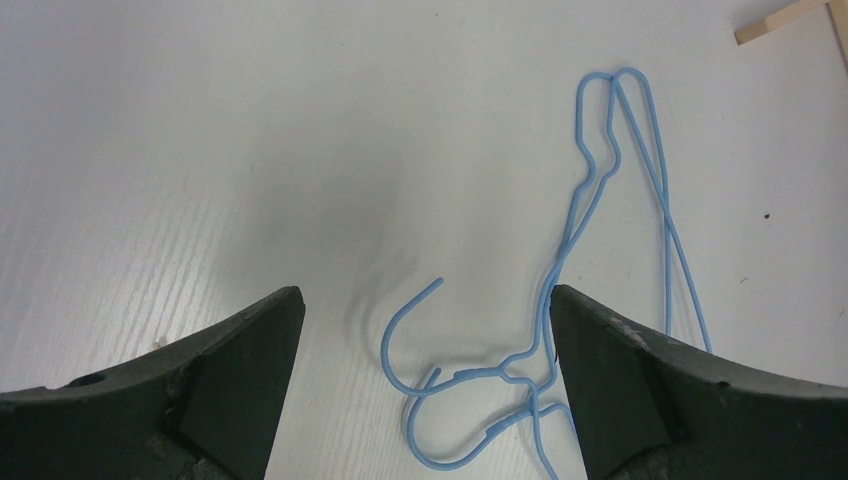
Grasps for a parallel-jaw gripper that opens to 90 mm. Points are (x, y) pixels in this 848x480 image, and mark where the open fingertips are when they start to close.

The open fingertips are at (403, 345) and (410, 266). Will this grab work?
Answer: No

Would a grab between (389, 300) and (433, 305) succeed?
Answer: No

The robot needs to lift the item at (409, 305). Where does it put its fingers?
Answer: [[388, 289], [423, 323]]

